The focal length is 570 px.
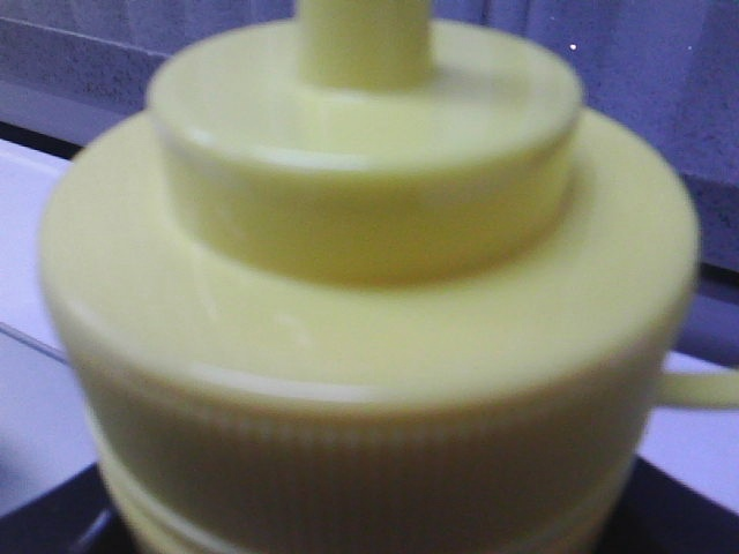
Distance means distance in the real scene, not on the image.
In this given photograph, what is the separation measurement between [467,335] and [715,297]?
27.1 centimetres

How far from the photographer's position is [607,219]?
0.245 ft

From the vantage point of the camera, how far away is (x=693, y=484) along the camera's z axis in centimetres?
22.7

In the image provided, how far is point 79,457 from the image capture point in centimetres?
18.3

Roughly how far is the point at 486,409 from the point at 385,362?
10mm

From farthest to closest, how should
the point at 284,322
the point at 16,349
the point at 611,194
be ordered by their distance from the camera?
the point at 16,349
the point at 611,194
the point at 284,322

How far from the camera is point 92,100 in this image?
37.9 cm

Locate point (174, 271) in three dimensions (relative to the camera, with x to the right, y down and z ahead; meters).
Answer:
(-0.020, 0.001, 0.060)

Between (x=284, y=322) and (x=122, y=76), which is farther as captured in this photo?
(x=122, y=76)

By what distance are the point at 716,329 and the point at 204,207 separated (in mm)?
295

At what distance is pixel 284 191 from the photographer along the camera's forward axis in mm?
57

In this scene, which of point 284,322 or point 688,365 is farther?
point 688,365

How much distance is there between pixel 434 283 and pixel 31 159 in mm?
447

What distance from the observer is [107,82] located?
14.16 inches

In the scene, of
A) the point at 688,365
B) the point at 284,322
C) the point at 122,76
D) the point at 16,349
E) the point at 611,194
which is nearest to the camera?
the point at 284,322

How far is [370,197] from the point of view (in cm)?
5.7

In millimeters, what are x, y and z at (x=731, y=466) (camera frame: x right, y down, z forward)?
(150, 83, 235)

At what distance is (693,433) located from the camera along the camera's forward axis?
9.74 inches

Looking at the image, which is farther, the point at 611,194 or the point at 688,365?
the point at 688,365

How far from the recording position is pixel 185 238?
6.4cm

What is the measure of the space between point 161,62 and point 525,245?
1.048 ft

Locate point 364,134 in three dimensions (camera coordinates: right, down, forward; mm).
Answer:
(0, -14, 61)
